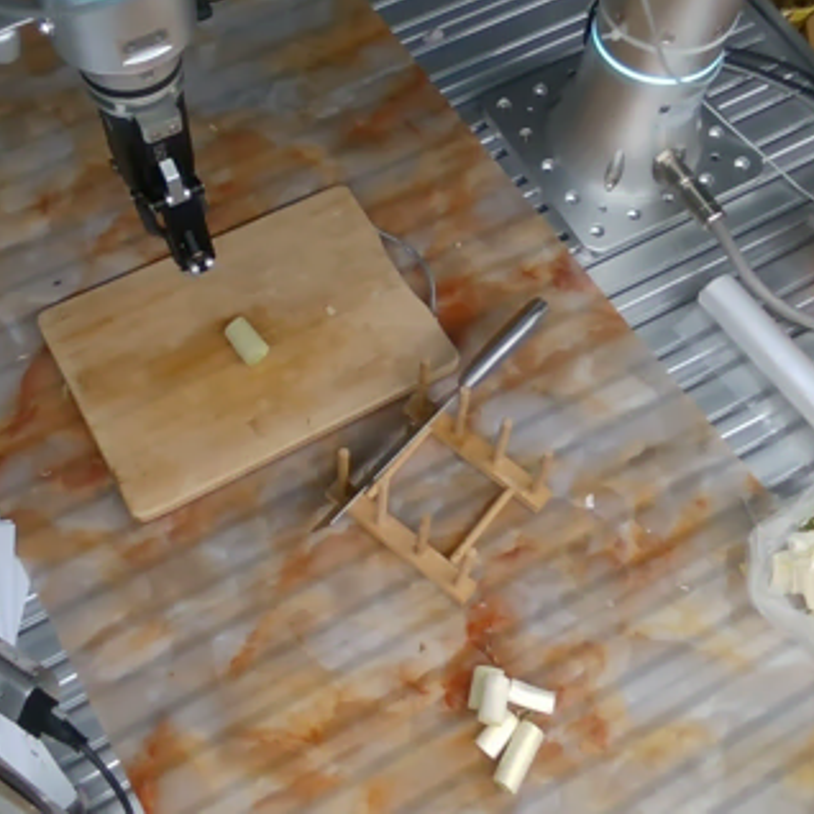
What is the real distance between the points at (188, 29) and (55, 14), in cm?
8.4
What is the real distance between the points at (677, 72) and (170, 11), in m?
0.536
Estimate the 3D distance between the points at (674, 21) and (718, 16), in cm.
3.8
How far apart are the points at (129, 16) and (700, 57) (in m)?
0.571
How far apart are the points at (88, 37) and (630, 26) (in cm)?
53.0
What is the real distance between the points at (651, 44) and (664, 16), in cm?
3.5
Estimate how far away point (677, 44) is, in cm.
103.8
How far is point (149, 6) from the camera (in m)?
0.702
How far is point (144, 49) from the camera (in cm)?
72.6
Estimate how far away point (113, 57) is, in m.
0.726
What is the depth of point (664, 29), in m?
1.026
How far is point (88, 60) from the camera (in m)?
0.732
